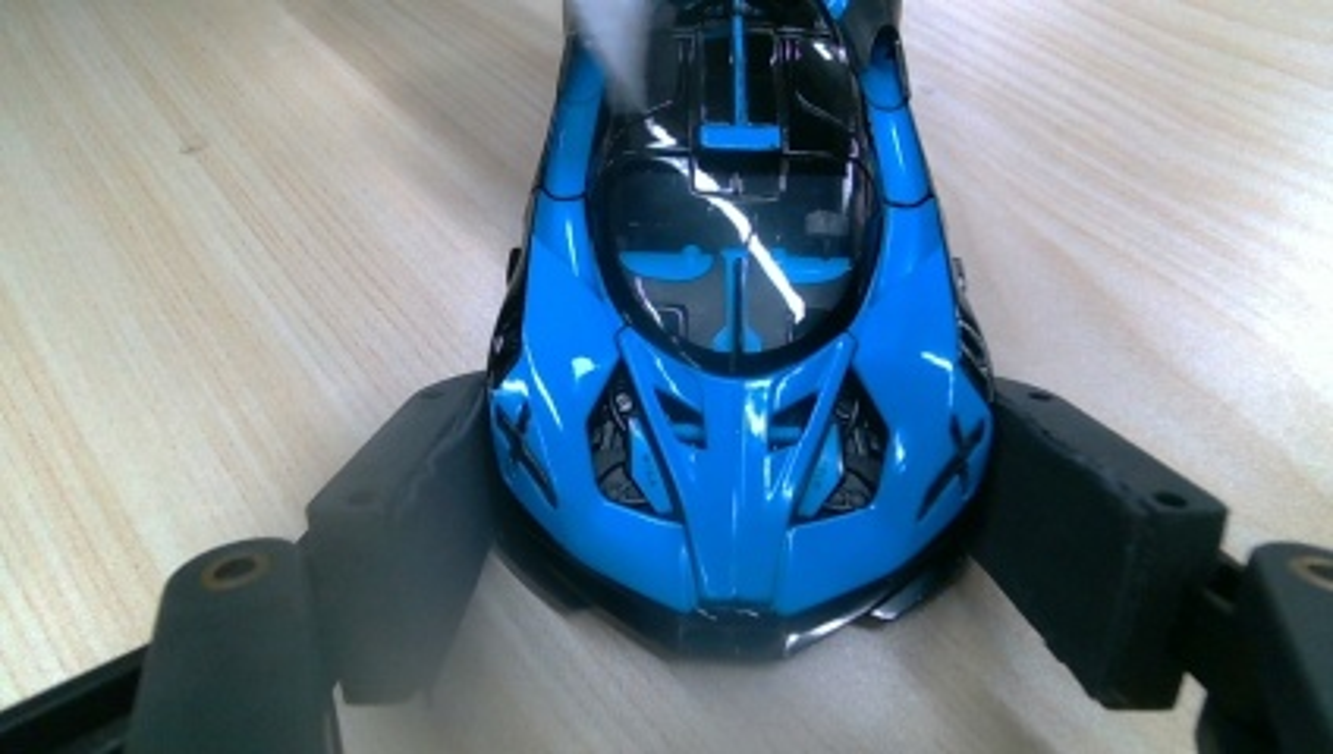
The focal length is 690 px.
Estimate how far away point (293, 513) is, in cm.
10.5
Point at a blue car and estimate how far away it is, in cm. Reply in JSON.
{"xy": [737, 369], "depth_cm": 7.8}
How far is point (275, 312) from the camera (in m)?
0.124
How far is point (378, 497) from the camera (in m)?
0.061
